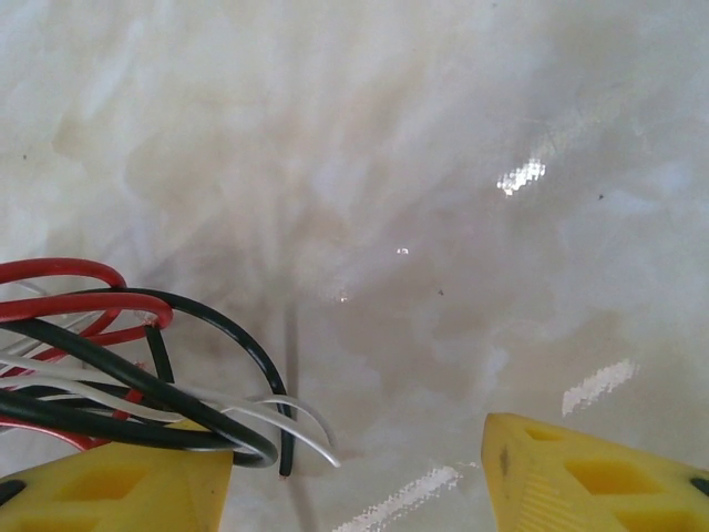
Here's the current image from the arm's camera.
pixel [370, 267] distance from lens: 11.1 centimeters
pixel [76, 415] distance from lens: 6.2 centimeters
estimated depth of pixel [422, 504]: 11.3 centimeters
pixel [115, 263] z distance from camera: 12.5 centimeters
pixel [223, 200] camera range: 11.7 centimeters
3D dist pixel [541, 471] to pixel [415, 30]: 9.7 centimeters
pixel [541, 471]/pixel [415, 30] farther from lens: Pixel [415, 30]
